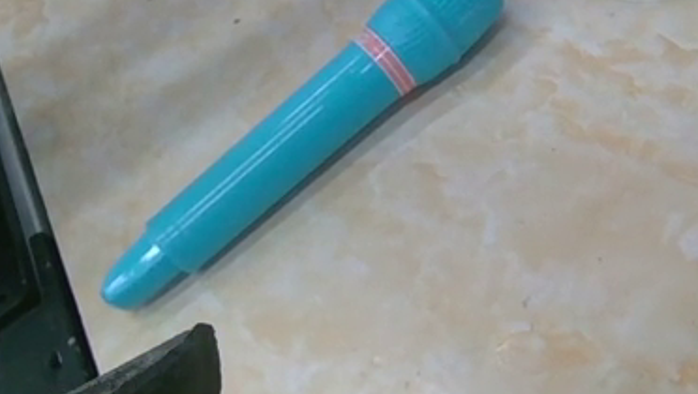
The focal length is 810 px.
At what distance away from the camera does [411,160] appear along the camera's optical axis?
1.277 ft

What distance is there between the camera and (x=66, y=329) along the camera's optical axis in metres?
0.419

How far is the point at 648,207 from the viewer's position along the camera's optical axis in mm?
321

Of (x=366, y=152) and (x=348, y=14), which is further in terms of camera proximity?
(x=348, y=14)

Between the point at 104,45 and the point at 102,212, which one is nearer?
the point at 102,212

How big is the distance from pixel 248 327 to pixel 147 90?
0.624ft

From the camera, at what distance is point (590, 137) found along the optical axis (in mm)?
352

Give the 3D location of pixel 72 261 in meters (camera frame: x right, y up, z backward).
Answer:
(-0.141, -0.034, -0.449)

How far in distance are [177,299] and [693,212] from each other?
241 mm

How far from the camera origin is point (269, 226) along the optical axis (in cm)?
40.4

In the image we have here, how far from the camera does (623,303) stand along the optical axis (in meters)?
0.302

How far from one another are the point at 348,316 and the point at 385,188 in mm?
66

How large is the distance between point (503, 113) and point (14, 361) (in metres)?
0.265

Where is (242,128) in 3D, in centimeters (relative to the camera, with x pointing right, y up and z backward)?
(-5.4, 3.6, -45.2)

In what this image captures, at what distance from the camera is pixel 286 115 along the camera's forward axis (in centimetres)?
39.3

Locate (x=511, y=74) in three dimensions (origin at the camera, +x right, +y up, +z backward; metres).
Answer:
(0.080, 0.060, -0.393)

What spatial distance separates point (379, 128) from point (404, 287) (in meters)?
0.094

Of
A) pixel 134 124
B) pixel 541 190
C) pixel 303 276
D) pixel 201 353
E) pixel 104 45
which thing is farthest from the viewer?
pixel 104 45

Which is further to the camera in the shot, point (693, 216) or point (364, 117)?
point (364, 117)

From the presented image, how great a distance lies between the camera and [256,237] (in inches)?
15.88

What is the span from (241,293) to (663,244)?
0.193 meters

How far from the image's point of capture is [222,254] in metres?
0.406

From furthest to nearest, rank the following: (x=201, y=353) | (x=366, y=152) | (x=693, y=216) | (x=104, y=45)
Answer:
(x=104, y=45) → (x=366, y=152) → (x=693, y=216) → (x=201, y=353)
